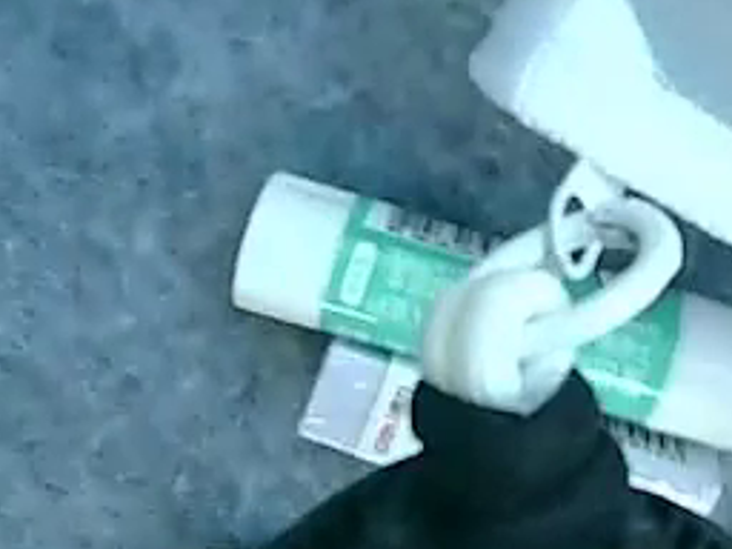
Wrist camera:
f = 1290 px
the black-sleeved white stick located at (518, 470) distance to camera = 11.6 centimetres.
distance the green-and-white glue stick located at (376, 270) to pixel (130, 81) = 4.6 centimetres.
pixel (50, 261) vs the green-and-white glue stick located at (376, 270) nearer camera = The green-and-white glue stick located at (376, 270).
